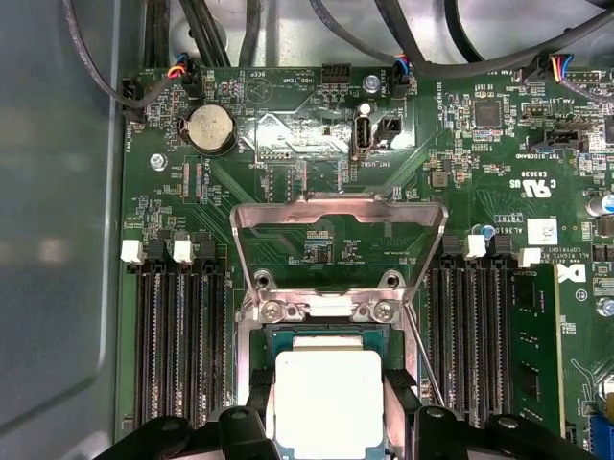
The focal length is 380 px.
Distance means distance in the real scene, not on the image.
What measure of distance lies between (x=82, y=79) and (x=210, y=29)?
6.9 centimetres

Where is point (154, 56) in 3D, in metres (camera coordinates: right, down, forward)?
(-0.075, -0.089, 0.186)

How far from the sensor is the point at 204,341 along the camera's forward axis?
160 millimetres

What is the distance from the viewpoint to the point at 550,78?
0.16 meters

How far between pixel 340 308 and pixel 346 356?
21 millimetres

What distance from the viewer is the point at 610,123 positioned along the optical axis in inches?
6.61

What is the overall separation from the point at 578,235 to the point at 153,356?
0.627 feet

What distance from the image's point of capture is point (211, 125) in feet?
0.54

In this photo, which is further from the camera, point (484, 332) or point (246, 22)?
point (246, 22)

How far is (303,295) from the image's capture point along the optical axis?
15.7 cm

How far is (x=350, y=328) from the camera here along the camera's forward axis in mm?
157

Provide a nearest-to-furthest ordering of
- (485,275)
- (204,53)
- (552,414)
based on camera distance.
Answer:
(552,414) < (485,275) < (204,53)

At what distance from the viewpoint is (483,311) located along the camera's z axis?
0.520 feet

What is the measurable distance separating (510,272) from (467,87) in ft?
0.28

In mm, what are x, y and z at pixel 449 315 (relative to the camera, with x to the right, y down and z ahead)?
(60, 34, 160)

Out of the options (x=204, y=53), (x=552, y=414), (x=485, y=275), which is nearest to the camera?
(x=552, y=414)

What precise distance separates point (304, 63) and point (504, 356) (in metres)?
0.16

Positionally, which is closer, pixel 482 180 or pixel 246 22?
pixel 482 180

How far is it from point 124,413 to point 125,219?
8.3 centimetres

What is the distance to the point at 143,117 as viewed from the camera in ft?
0.55

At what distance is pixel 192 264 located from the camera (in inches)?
6.24

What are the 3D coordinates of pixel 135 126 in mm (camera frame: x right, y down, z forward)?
(-77, -48, 169)

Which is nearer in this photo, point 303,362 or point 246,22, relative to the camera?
point 303,362
